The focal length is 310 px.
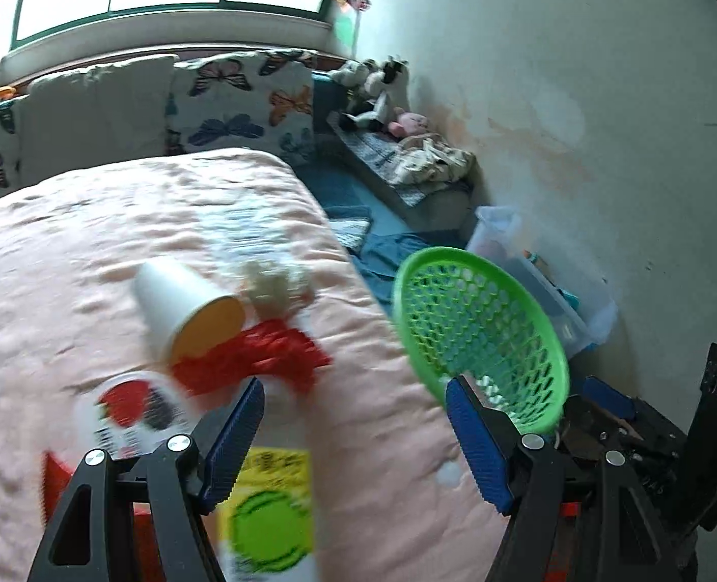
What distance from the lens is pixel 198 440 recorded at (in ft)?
0.244

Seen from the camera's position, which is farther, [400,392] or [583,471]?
[400,392]

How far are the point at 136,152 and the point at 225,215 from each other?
779 millimetres

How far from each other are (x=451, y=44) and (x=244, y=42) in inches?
45.33

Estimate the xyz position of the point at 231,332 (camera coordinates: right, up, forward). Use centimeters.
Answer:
(-9.2, -3.0, 21.3)

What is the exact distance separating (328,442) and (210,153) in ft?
1.605

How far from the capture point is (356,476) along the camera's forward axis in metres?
0.198

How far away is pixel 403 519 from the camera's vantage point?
0.597 ft

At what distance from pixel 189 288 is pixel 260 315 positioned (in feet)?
0.180

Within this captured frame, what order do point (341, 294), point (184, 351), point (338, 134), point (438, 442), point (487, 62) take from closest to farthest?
1. point (184, 351)
2. point (438, 442)
3. point (341, 294)
4. point (487, 62)
5. point (338, 134)

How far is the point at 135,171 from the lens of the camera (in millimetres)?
364

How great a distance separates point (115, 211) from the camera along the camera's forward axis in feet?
0.984

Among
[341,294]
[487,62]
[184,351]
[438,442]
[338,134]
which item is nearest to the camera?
[184,351]

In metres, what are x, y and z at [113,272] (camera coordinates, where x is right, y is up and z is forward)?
(-0.245, 0.021, 0.244)

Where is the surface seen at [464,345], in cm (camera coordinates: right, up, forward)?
(18.2, -9.3, 51.2)

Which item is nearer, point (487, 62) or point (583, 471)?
point (583, 471)

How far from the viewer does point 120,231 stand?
0.926 ft

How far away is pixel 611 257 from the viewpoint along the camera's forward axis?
687mm

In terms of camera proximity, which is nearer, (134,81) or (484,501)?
(484,501)

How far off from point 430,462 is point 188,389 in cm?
18.9

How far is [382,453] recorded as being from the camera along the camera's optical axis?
0.711 feet

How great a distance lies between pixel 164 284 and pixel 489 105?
3.714 ft

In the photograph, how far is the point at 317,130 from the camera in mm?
1220
